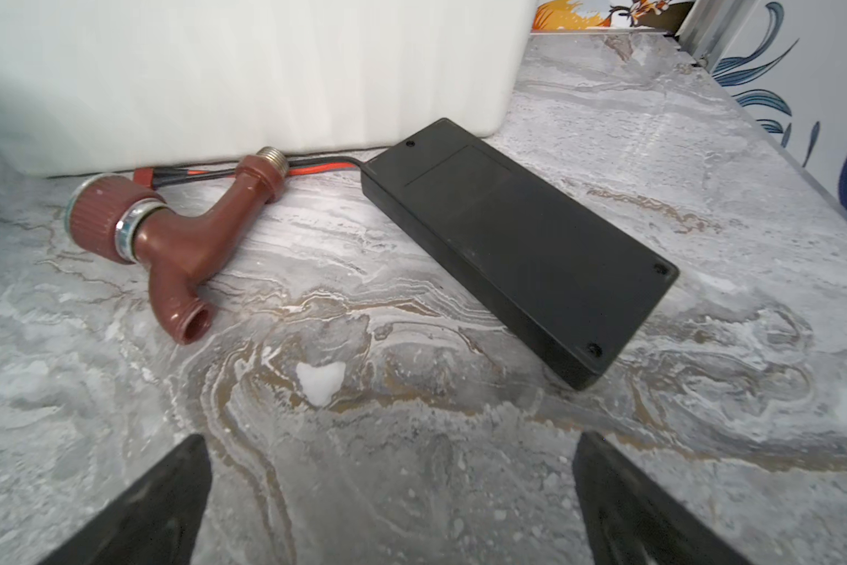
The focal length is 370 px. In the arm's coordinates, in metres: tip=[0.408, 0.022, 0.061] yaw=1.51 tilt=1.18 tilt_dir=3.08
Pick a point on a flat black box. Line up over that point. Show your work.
Flat black box: at (518, 247)
Going straight down, the gripper lands at: (395, 495)
Error right in the picture ≈ 0.056 m
Error up in the picture ≈ 0.089 m
Picture right, in the arm's axes = (cos(yaw), sin(yaw)) = (cos(1.51), sin(1.51)) = (0.061, 0.998)
Picture up, in the arm's axes = (-sin(yaw), cos(yaw)) = (-0.998, 0.061)
Move = error right · picture right + error up · picture up = 0.056 · (0.061, 0.998) + 0.089 · (-0.998, 0.061) = (-0.085, 0.061) m
New position = tip + move = (0.408, 0.022) + (-0.085, 0.061) = (0.323, 0.083) m
Distance to move = √((-0.085)² + 0.061²) = 0.105 m
Lined up before moving (within 0.02 m)? 0.105 ≥ 0.02, so no
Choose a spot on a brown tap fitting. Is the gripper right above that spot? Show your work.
Brown tap fitting: at (170, 240)
Going straight down, the gripper lands at: (395, 495)
Error right in the picture ≈ -0.105 m
Error up in the picture ≈ 0.088 m
Picture right, in the arm's axes = (cos(yaw), sin(yaw)) = (cos(1.51), sin(1.51)) = (0.061, 0.998)
Picture up, in the arm's axes = (-sin(yaw), cos(yaw)) = (-0.998, 0.061)
Move = error right · picture right + error up · picture up = -0.105 · (0.061, 0.998) + 0.088 · (-0.998, 0.061) = (-0.094, -0.099) m
New position = tip + move = (0.408, 0.022) + (-0.094, -0.099) = (0.314, -0.077) m
Distance to move = √((-0.094)² + (-0.099)²) = 0.137 m
Lined up (within 0.02 m)? 0.137 ≥ 0.02, so no
